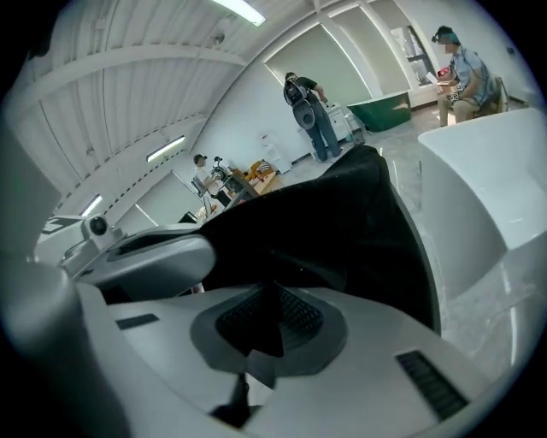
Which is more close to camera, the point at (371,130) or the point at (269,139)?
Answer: the point at (371,130)
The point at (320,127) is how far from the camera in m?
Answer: 1.92 meters
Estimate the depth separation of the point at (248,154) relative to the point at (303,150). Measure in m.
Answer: 0.54 meters
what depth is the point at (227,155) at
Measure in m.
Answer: 3.86 meters
